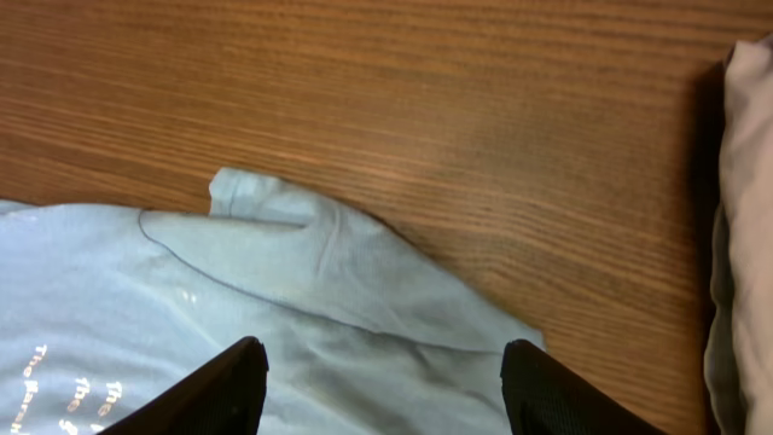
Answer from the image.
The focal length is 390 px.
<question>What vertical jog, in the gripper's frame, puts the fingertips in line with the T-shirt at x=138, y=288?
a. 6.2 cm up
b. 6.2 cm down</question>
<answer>b</answer>
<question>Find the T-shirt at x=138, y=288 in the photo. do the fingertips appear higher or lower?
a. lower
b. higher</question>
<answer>a</answer>
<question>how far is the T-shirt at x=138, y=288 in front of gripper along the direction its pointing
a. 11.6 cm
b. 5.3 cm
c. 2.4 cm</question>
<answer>a</answer>
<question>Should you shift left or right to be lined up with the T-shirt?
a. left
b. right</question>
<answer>a</answer>
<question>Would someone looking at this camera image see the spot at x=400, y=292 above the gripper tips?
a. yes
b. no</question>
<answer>a</answer>
